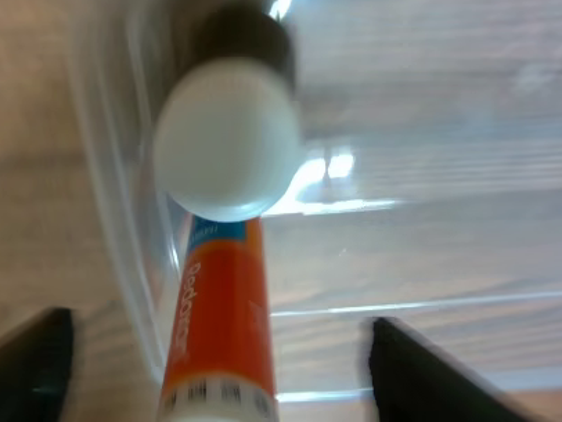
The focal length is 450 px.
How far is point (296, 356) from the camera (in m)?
0.261
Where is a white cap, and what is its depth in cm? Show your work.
Location: (227, 129)
Opposite edges: (227, 58), (227, 220)
Apparent size = 220 - 58 = 162 px
Real size ≈ 3.1 cm
Distance = focal length × real size / apparent size = 450 × 3.1 / 162 = 8.6 cm
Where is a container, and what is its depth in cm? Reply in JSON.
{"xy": [461, 222], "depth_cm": 22.1}
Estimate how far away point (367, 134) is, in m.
0.203
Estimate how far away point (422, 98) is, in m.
0.196
